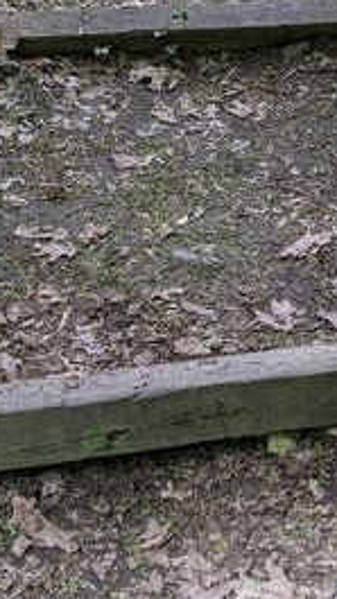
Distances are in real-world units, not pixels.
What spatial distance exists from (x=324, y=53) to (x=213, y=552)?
2.39m

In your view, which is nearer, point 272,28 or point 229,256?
point 229,256

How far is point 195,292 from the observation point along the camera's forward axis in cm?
337

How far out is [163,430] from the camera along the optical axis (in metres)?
2.95

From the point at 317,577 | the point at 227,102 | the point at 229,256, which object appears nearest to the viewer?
the point at 317,577

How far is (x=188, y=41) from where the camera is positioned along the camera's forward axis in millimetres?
4345

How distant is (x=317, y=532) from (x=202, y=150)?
5.55ft

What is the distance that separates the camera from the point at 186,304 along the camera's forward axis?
333cm

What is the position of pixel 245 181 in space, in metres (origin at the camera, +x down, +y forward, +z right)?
(-0.45, 3.78, 0.29)

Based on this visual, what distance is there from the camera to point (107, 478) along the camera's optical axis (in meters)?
2.98

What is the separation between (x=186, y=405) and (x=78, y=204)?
1097mm

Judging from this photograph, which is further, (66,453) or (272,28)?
(272,28)

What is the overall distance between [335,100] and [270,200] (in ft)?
2.25

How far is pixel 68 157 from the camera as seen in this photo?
3.89 metres

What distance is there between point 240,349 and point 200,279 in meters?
0.36

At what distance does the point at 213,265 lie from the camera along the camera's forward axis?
3.46 m

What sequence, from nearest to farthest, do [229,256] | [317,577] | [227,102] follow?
1. [317,577]
2. [229,256]
3. [227,102]

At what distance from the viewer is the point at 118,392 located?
2903 mm

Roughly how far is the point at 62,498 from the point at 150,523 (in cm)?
27

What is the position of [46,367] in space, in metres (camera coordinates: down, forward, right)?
(0.20, 3.16, -0.38)

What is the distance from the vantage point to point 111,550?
283cm

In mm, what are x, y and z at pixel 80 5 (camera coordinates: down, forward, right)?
(-1370, 4551, -416)

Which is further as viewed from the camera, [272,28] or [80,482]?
[272,28]
